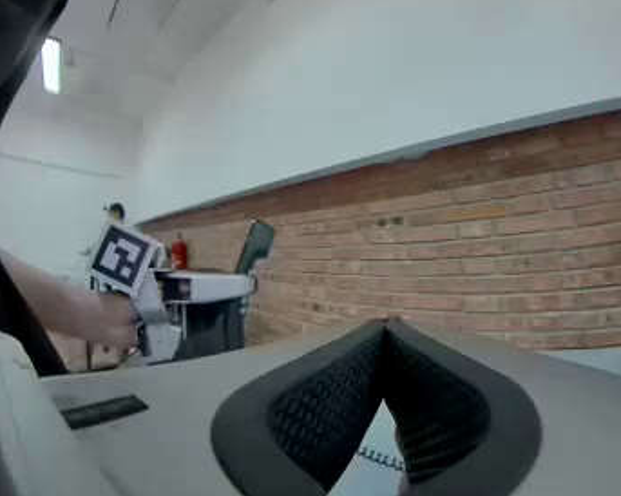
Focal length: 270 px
Query: Which is farther out, point (276, 205) or point (344, 96)?
A) point (276, 205) B) point (344, 96)
Result: A
Query: is the camera less than 2 meters away from point (381, 209)
A) Yes B) No
Result: A
Query: Point (520, 149) further away than point (176, 13)?
A) Yes B) No
Result: B
Query: What distance is point (596, 13) from the camera at?
A) 0.275 meters B) 0.461 meters
Result: A
